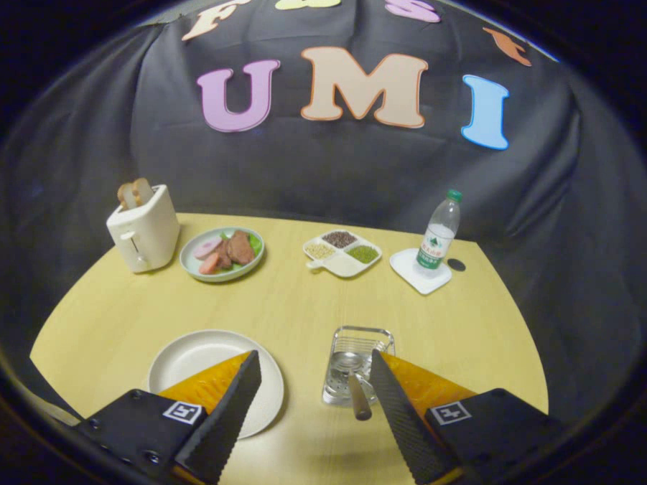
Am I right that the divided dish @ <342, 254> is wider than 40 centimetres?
no

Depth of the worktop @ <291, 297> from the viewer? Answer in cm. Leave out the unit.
44.9

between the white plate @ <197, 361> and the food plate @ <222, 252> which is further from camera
food plate

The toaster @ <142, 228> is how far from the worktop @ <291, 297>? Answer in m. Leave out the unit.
0.377

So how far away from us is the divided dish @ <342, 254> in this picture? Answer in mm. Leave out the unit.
545

